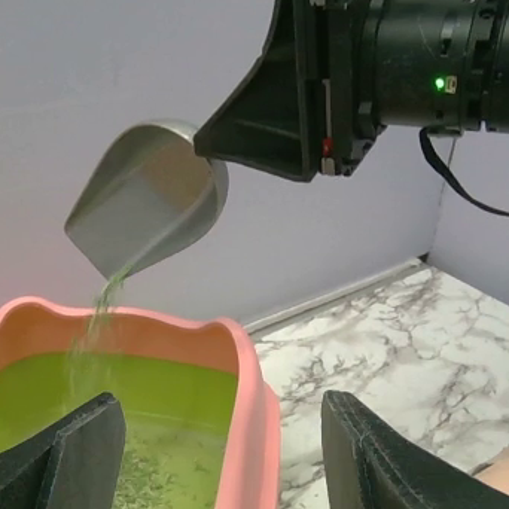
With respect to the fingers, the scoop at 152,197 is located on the left.
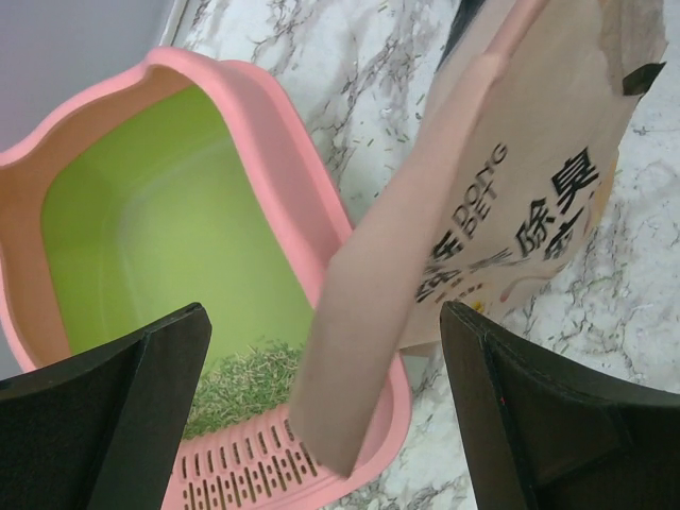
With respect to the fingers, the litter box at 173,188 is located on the left.
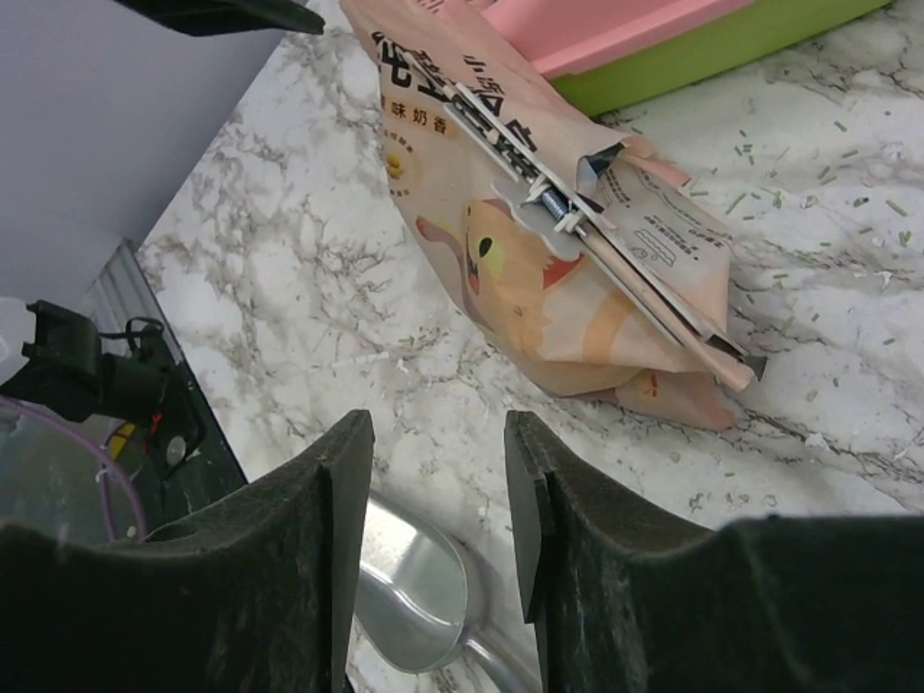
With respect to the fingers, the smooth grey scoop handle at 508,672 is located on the right.
